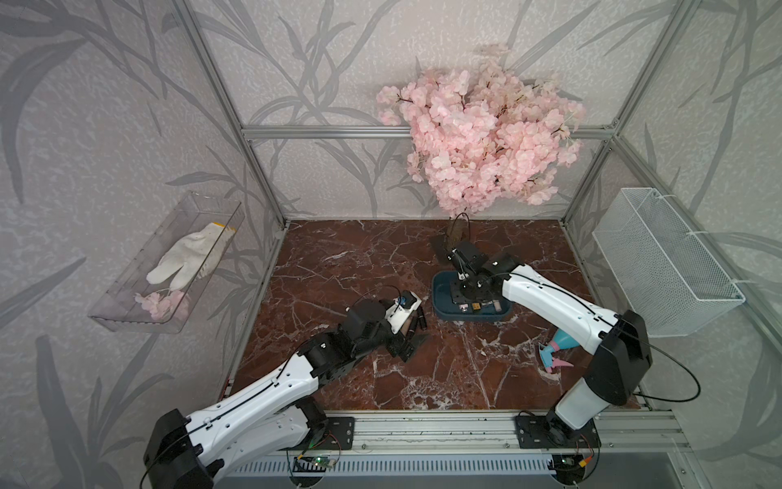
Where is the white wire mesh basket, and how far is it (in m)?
(679, 280), 0.615 m
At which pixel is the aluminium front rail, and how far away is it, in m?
(636, 432), 0.768 m
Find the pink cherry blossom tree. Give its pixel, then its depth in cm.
(483, 132), 61.0 cm
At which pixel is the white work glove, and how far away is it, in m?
(192, 255), 0.689 m
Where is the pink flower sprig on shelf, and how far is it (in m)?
(176, 305), 0.569 m
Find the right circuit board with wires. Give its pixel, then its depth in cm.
(567, 468), 71.7 cm
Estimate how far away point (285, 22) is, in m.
0.755
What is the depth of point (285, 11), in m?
0.738
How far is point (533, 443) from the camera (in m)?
0.735
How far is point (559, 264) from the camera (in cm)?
109.5
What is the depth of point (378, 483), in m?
0.688
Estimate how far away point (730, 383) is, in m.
0.639
